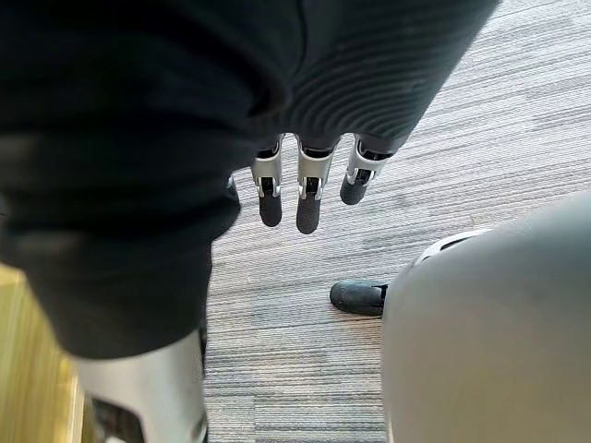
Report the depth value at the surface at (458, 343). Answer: Approx. 9.7 cm
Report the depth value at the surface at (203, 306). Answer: Approx. 6.4 cm
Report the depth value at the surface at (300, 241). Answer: Approx. 60.8 cm
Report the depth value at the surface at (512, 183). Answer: Approx. 50.3 cm
